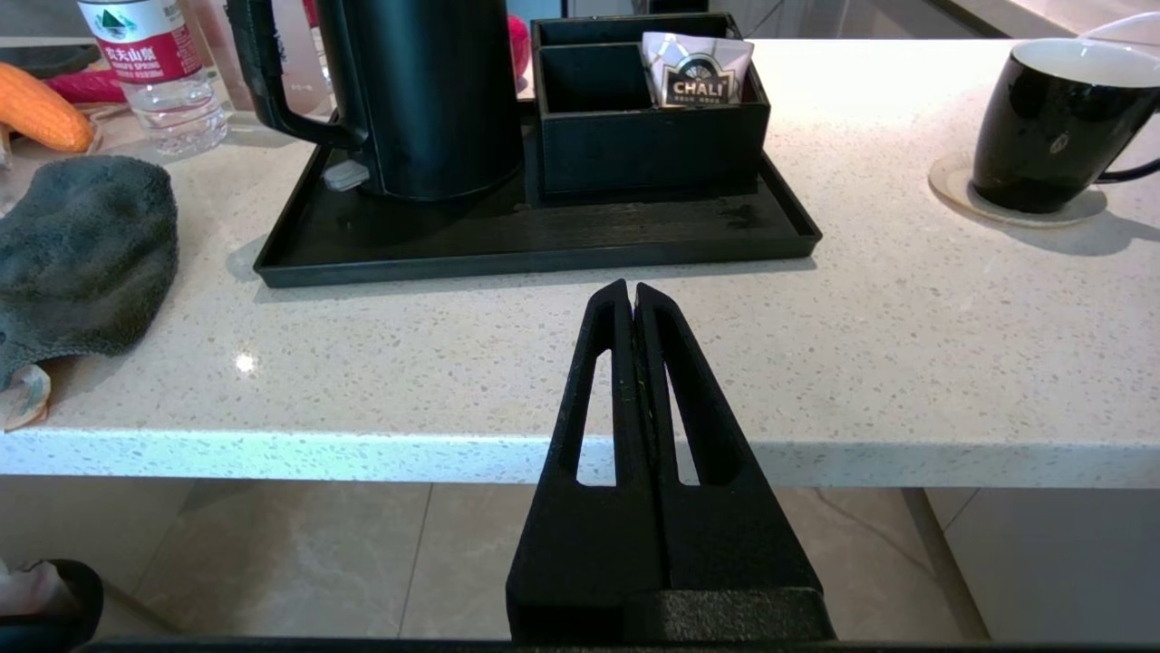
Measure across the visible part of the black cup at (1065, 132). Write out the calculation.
Real size: about 12.1 cm
Edges: (1041, 213), (1093, 40)
Apparent size = sqrt((1093 - 1041)^2 + (213 - 40)^2) = 181 px
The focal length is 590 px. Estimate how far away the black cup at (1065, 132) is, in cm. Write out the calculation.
Depth = focal length * real size / apparent size = 590 * 12.1 / 181 = 39.4 cm
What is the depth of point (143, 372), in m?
0.32
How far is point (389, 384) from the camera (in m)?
0.32
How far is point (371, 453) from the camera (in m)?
0.30
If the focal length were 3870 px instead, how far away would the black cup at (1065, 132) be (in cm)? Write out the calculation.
Depth = focal length * real size / apparent size = 3870 * 12.1 / 181 = 258.7 cm
